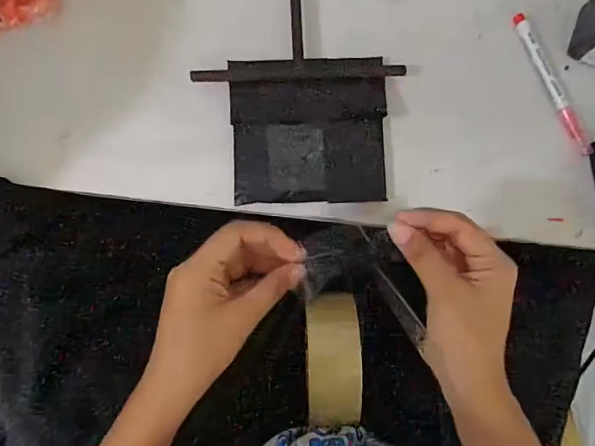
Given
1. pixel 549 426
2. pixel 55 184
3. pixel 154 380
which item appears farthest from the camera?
pixel 549 426

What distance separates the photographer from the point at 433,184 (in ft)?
1.338

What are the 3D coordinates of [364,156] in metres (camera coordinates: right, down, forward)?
(0.057, -0.057, 0.396)

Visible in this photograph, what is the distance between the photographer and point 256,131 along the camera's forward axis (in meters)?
0.399

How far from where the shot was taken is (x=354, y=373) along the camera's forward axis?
0.420 metres

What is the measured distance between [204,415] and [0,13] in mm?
389

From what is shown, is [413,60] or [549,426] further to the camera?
[549,426]

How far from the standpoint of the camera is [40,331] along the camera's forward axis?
0.399 metres

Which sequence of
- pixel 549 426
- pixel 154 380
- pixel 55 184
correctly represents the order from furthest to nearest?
pixel 549 426 > pixel 55 184 > pixel 154 380

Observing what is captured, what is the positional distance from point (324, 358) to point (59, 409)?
229 millimetres

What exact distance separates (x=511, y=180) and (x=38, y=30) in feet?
1.401

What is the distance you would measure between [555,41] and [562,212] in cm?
16.2

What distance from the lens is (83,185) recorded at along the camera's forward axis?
40.5cm

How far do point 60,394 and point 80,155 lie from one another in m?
0.203

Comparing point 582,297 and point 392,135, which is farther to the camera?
point 582,297

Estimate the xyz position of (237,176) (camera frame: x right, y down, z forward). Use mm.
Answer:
(-50, -39, 403)

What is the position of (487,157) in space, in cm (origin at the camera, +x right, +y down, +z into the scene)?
(16.7, -5.8, 40.5)

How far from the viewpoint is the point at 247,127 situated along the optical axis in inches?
15.76

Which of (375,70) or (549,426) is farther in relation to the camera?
(549,426)

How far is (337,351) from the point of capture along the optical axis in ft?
1.397

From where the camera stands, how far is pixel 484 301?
0.288 meters

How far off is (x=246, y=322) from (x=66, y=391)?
0.209 metres

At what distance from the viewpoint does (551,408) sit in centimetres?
46.6
